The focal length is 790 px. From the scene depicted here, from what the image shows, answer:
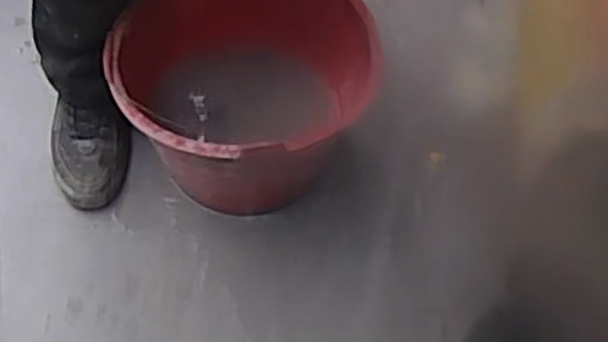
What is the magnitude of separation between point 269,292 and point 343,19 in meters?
0.387

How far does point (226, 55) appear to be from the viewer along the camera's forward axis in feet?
3.637

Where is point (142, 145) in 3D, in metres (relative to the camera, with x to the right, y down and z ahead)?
(-0.234, -0.038, 1.129)

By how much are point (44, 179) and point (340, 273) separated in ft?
1.507

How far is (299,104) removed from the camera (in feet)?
3.634

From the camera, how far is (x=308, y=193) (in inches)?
46.24

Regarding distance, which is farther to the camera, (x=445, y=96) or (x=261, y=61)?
(x=445, y=96)

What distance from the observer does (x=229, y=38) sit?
1.105 metres

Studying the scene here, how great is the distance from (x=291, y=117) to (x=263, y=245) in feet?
0.607

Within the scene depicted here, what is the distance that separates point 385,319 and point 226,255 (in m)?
0.232

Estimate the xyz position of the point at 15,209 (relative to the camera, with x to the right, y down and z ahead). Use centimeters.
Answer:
(-41.2, 5.4, 111.0)

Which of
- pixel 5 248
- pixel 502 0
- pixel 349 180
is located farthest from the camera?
pixel 502 0

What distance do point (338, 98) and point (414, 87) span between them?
204 mm

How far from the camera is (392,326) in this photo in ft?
3.655

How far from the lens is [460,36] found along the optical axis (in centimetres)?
131.2

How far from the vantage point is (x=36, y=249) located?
1104 millimetres

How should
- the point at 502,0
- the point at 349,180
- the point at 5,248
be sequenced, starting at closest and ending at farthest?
the point at 5,248 < the point at 349,180 < the point at 502,0

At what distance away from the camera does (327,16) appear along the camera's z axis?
108.7 centimetres

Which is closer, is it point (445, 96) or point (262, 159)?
point (262, 159)

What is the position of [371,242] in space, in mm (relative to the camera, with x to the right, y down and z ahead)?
(94, 98, 1161)

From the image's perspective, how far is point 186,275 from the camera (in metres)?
1.076

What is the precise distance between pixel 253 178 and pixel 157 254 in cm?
16.9

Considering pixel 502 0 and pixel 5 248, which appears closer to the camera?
pixel 5 248
